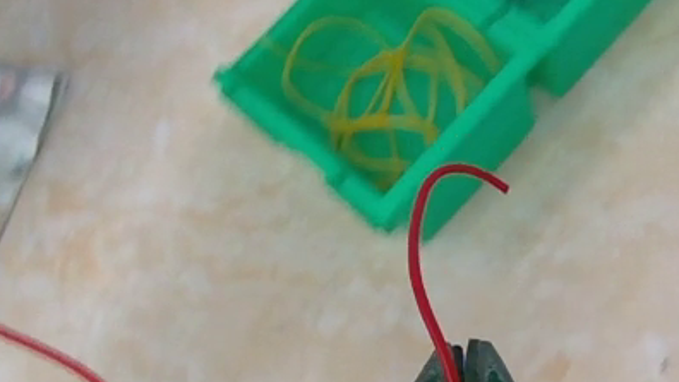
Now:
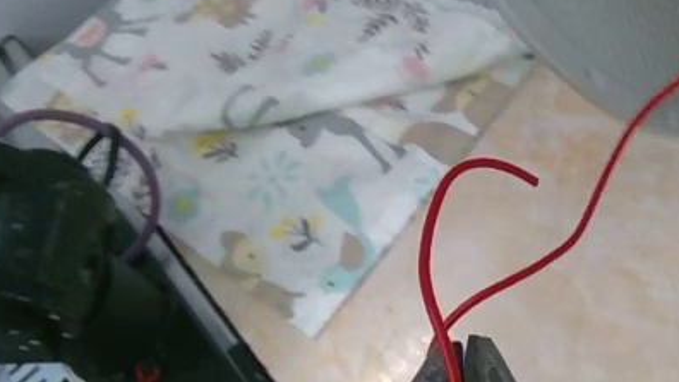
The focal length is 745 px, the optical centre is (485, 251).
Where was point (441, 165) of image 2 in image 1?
out of view
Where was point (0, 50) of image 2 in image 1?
out of view
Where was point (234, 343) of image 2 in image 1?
out of view
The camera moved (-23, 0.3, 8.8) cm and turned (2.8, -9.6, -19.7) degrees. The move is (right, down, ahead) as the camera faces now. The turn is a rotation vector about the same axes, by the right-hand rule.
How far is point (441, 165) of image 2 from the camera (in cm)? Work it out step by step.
Same point in image 1: out of view, so can't triangulate
Estimated depth ≈ 44.6 cm
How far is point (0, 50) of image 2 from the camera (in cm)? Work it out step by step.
Same point in image 1: out of view, so can't triangulate
Estimated depth ≈ 58.2 cm
